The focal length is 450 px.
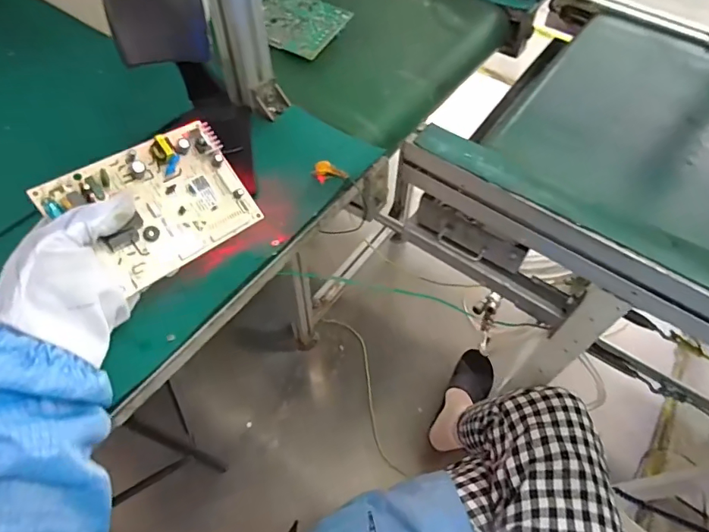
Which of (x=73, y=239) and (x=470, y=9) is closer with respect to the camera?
(x=73, y=239)

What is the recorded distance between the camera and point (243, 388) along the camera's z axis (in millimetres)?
1761

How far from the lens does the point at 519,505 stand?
0.49 meters

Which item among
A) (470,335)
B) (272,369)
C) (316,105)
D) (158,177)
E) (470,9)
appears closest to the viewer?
(158,177)

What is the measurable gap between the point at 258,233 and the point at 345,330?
29.92 inches

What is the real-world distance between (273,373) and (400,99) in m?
1.42

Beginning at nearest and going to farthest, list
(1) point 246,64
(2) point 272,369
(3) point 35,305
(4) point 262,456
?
(3) point 35,305, (1) point 246,64, (4) point 262,456, (2) point 272,369

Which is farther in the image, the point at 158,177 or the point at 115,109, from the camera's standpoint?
the point at 115,109

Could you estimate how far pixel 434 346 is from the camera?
4.177ft

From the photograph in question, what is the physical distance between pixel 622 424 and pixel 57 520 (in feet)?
3.73

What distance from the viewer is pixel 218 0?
1.501ft

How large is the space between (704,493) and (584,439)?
713 millimetres

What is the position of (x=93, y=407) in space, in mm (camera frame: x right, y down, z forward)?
(-172, 94, 309)

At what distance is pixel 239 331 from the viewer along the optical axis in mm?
1358

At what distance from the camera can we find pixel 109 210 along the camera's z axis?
1.060 feet

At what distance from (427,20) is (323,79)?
21.7 centimetres

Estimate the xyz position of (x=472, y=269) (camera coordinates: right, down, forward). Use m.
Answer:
(0.155, 0.004, 0.578)

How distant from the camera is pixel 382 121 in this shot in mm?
557

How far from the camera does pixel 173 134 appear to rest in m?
0.38

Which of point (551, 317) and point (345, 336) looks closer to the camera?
point (551, 317)

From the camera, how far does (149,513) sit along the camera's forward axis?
4.507 ft

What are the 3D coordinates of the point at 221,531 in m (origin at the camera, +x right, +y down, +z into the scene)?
(-0.429, 0.858, 1.491)

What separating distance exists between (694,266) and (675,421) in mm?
891
